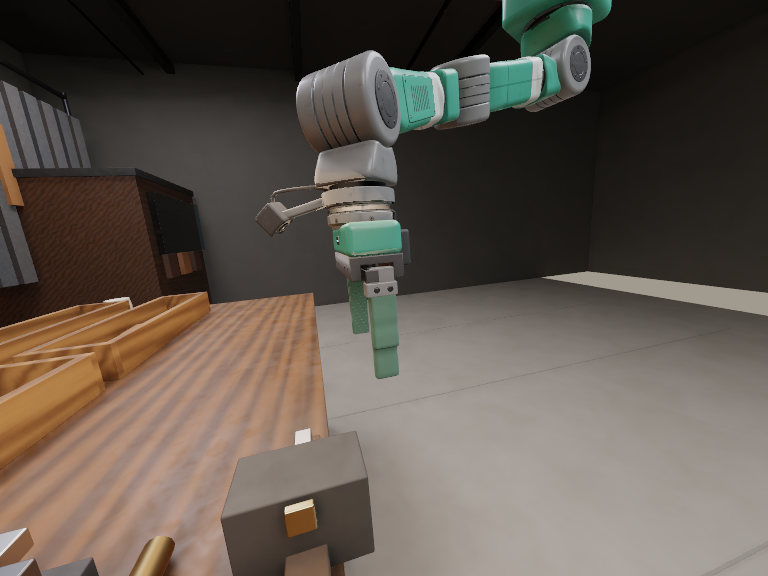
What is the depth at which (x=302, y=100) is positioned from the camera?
0.240 m

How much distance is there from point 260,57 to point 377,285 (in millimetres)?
4837

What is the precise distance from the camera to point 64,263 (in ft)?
8.406

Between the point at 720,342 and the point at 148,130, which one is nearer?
the point at 720,342

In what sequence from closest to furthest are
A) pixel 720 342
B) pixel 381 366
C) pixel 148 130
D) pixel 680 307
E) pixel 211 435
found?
pixel 381 366 → pixel 211 435 → pixel 720 342 → pixel 680 307 → pixel 148 130

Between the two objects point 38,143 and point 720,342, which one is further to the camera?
point 38,143

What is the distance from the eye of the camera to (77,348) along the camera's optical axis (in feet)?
2.084

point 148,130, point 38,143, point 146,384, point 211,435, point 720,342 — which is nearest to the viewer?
point 211,435

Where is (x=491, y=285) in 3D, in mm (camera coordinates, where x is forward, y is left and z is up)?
(5319, -2022, 47)

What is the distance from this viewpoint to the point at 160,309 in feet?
3.864

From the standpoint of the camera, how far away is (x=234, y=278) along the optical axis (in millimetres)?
4274

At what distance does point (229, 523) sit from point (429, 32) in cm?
413.8

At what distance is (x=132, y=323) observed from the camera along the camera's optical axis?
98.9cm

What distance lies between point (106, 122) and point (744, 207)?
841.5 centimetres

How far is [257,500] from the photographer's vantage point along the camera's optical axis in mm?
236

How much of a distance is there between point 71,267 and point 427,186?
4500 mm

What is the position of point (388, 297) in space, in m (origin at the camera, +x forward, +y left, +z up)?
(0.226, -0.004, -0.008)

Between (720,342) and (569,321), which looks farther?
(569,321)

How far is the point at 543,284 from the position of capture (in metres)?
5.095

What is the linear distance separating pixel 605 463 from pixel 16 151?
4.786 metres

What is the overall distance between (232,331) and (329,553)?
0.860 m

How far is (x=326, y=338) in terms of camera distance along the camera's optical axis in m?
3.162

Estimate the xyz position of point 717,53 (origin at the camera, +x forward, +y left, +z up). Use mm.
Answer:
(3866, -4559, 3206)
